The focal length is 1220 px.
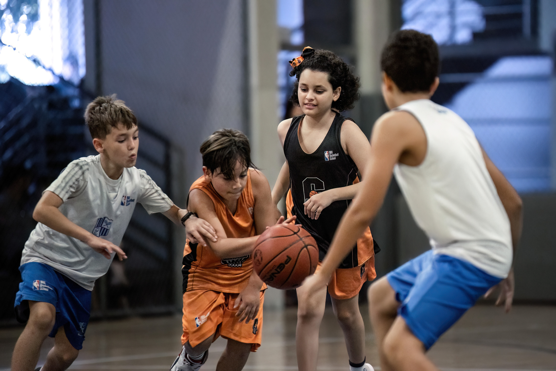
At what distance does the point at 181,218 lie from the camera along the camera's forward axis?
5.87m

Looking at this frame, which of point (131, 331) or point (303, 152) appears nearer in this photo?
point (303, 152)

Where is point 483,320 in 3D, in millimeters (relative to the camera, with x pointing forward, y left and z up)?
(12164, -2042, -1342)

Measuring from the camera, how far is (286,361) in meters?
8.30

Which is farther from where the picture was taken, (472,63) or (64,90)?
(472,63)

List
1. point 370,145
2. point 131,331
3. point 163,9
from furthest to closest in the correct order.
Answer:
point 163,9
point 131,331
point 370,145

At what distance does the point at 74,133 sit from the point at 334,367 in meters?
5.93

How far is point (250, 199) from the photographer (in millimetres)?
5906

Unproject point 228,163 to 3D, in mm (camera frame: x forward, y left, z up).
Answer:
(5352, 219, 96)

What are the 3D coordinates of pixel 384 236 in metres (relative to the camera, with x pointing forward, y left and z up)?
(15.47, -1.34, -0.64)

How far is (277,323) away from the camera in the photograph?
12164mm

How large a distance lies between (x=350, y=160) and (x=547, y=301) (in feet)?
28.6

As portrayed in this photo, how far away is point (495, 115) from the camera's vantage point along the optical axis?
15.7 m

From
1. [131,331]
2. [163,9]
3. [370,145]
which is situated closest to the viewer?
[370,145]

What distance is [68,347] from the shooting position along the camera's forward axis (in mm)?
5992

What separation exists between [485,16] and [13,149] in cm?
680

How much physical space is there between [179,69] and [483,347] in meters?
6.40

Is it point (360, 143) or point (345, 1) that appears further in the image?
point (345, 1)

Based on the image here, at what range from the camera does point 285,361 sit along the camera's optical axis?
8.35m

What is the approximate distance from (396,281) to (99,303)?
9035 millimetres

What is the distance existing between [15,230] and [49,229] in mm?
6461

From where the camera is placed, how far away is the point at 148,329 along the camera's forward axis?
11.8 metres

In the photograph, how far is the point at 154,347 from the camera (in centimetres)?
980
